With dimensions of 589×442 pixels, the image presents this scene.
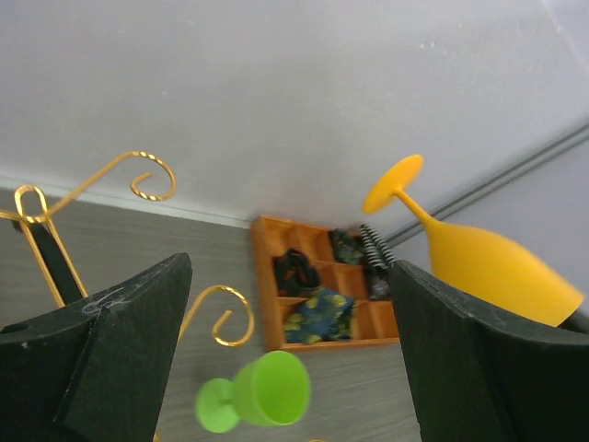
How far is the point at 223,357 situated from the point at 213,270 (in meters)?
0.152

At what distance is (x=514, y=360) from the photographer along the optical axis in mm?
66

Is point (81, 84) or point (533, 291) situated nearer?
point (533, 291)

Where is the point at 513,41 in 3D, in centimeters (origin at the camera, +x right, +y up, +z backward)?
(30.0, 24.7, -48.8)

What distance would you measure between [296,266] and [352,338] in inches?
8.57

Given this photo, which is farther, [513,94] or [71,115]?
[513,94]

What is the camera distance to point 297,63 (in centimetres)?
45.5

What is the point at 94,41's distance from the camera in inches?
14.97

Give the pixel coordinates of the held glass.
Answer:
(488, 261)

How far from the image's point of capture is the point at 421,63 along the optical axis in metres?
0.494

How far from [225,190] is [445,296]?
0.589m

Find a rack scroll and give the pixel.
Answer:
(146, 175)

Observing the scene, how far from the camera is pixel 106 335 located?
8.3 cm

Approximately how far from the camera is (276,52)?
43.6 centimetres

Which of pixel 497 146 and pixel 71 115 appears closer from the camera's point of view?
pixel 71 115

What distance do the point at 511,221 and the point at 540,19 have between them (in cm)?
43.4

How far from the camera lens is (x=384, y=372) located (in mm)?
784

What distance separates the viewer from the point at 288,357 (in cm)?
46.0

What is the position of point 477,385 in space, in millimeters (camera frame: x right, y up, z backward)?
(41, -36, -79)
